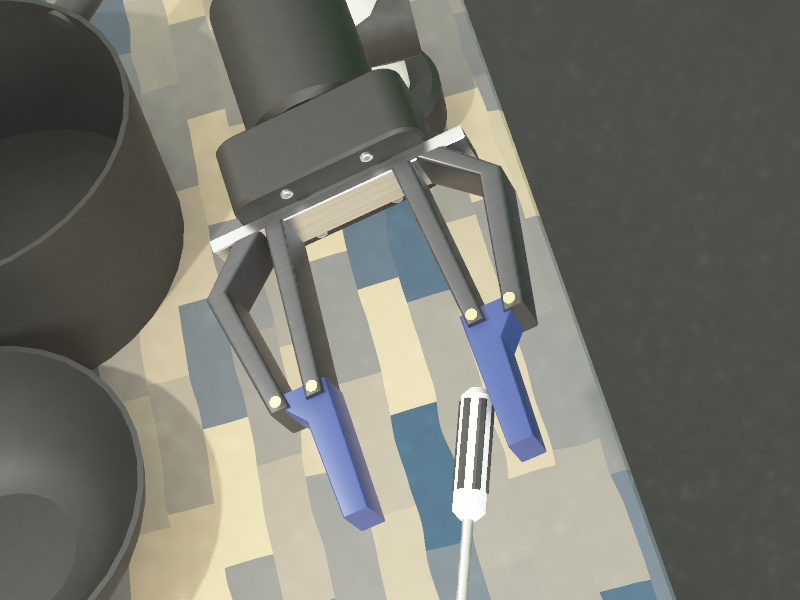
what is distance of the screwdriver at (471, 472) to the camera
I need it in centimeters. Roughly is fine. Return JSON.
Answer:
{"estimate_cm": 59}
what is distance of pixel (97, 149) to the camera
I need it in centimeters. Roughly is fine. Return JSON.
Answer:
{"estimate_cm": 102}
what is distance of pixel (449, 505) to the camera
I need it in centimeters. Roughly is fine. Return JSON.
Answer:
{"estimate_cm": 85}
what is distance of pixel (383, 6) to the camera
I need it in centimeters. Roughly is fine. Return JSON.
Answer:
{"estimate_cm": 88}
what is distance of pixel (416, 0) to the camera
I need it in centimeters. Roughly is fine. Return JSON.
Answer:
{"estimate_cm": 104}
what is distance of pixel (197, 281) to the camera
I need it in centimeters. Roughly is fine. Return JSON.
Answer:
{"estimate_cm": 95}
